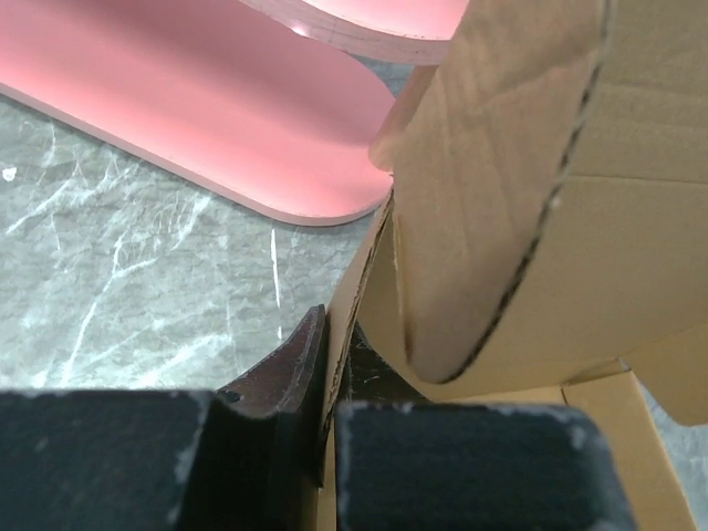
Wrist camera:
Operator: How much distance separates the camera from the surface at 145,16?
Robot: 34.1 centimeters
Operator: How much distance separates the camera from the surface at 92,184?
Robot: 31.0 centimeters
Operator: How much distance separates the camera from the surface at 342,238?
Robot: 35.5 centimeters
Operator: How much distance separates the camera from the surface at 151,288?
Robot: 29.6 centimeters
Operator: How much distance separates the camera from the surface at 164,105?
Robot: 31.8 centimeters
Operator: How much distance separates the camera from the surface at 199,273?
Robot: 31.0 centimeters
